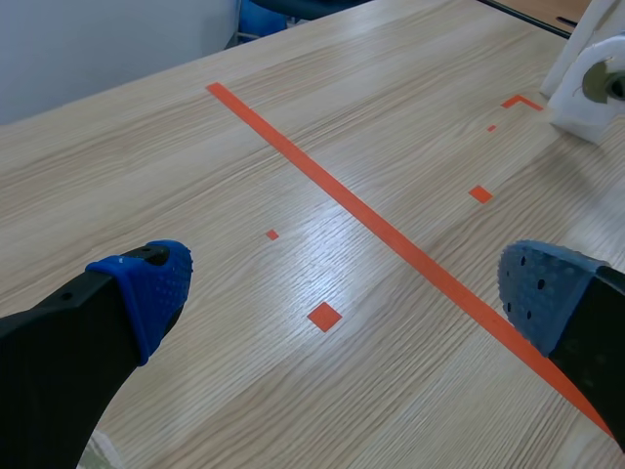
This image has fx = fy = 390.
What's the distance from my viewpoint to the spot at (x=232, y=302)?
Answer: Maybe 30.3 centimetres.
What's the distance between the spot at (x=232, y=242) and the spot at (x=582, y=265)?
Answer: Around 28.5 centimetres, point to point.
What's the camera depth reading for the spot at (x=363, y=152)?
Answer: I'd estimate 41.8 centimetres.
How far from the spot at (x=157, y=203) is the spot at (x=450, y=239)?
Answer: approx 27.4 centimetres
